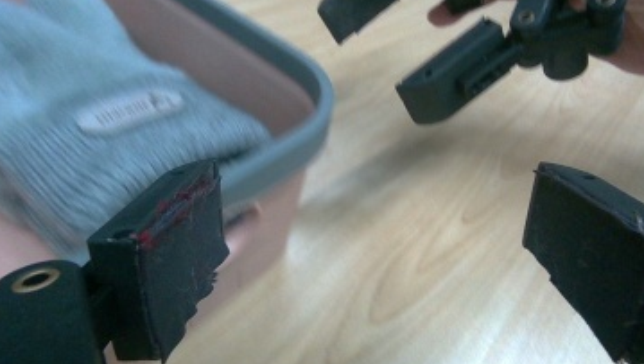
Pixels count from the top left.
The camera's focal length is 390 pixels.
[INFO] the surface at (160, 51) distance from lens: 0.221 meters
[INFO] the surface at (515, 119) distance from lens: 0.313 meters
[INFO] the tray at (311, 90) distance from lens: 0.150 meters
